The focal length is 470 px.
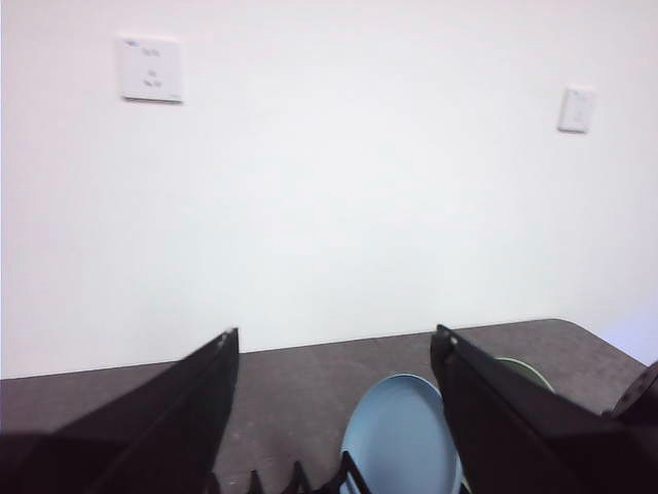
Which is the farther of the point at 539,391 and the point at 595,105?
the point at 595,105

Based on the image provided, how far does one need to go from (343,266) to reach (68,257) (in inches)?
19.05

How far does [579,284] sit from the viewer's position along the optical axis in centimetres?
117.5

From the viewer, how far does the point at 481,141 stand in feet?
3.090

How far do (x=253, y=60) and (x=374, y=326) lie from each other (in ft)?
1.930

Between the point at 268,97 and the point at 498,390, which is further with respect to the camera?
the point at 268,97

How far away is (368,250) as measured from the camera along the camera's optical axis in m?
0.946

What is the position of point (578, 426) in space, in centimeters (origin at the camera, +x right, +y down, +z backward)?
(4.0, 3.0, -7.9)

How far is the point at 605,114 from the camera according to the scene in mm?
1019

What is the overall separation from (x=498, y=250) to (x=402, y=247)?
24.3 cm

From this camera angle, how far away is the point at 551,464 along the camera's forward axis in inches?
3.01

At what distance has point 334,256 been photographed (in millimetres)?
925

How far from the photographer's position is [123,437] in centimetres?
7.7

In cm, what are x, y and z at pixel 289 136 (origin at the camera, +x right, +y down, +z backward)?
(-8.2, -19.3, -81.1)

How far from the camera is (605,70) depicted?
0.981m

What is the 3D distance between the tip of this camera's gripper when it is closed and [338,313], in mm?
853

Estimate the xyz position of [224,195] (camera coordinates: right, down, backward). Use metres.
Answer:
(-0.195, -0.091, -0.810)

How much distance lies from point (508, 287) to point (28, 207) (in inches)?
38.25

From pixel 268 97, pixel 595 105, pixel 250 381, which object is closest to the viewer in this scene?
pixel 268 97

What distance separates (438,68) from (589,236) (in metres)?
0.582

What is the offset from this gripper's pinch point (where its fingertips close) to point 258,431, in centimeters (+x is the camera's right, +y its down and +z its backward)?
(-12.1, 25.7, -59.0)

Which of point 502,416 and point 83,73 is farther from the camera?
point 83,73

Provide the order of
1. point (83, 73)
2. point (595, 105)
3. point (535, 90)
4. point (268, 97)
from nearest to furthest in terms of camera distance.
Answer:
point (83, 73) → point (268, 97) → point (535, 90) → point (595, 105)

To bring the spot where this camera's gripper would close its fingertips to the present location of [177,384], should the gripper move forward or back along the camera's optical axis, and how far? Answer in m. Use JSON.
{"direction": "back", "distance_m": 0.036}

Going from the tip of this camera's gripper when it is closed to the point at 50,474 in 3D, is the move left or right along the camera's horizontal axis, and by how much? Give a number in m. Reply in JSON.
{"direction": "left", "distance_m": 0.036}

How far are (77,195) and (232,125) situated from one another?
0.265m

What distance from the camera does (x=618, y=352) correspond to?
1.053 meters
